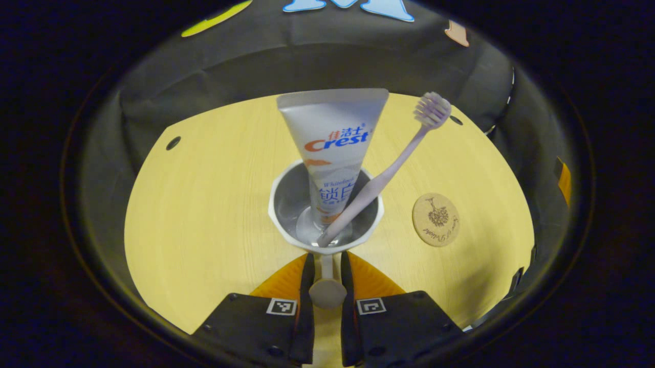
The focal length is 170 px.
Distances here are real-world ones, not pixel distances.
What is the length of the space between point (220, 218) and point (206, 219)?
0.094 feet

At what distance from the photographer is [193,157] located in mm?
259

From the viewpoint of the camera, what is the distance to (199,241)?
173mm

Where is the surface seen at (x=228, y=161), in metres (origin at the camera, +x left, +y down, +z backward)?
(0.177, -0.055, -0.253)

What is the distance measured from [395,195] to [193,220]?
32.2cm

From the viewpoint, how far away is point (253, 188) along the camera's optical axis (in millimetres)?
226

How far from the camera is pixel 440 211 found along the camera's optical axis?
0.713 feet

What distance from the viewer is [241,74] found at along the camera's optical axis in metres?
0.320

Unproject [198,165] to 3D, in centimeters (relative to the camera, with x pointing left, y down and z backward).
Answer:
(25.5, -5.0, -24.7)

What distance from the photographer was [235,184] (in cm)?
22.9

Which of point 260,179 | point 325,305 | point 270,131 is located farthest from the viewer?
point 270,131

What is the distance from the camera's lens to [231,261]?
0.165 meters

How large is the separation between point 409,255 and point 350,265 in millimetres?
116

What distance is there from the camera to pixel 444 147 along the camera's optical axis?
1.005 feet

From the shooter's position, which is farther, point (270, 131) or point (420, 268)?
point (270, 131)

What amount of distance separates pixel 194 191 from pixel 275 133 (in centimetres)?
20.0

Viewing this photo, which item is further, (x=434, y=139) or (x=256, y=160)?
(x=434, y=139)

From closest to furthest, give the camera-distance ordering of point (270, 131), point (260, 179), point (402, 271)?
1. point (402, 271)
2. point (260, 179)
3. point (270, 131)

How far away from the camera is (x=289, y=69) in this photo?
1.138 ft

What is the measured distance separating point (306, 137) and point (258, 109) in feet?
1.288

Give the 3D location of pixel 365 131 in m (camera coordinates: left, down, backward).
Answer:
(-0.016, -0.027, -0.064)

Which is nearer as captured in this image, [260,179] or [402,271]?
[402,271]

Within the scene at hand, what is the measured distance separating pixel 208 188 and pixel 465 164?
0.535 m
